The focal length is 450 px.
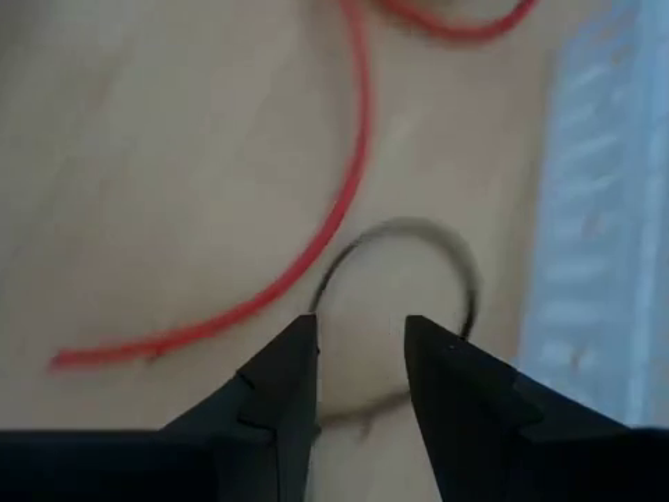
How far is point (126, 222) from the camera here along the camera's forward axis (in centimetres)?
13.3

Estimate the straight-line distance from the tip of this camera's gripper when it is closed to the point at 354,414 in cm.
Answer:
4.9

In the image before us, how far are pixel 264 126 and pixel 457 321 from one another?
9.4 cm

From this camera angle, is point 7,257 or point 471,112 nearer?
point 7,257

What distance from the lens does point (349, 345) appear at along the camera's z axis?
14.8 centimetres

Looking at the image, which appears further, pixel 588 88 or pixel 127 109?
pixel 588 88

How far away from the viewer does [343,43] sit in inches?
6.16

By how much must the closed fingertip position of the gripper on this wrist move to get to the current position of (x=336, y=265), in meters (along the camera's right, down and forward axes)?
(-0.007, -0.015, 0.039)

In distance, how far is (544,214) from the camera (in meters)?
0.17

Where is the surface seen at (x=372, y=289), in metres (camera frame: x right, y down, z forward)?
(0.013, 0.013, 0.152)

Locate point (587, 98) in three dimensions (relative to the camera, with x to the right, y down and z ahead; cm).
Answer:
(9.1, -5.5, 16.4)

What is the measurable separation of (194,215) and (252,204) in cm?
1.8

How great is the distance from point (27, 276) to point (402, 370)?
4.63 inches

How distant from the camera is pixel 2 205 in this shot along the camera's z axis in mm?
125

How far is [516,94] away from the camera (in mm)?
173

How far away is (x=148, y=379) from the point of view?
0.429 ft

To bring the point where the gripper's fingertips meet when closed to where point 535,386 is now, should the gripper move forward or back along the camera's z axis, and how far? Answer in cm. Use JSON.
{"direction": "back", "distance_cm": 4.0}

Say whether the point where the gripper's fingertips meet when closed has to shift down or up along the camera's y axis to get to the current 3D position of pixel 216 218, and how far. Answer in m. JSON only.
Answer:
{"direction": "up", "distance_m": 0.030}

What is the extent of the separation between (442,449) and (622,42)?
0.15m

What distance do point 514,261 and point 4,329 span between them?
0.17 m

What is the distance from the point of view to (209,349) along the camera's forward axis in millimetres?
136

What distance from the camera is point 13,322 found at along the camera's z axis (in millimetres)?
123

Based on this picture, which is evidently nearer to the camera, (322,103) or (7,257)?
(7,257)

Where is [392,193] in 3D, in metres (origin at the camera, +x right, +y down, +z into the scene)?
(0.020, -0.020, 0.156)

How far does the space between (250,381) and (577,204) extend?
0.452 feet
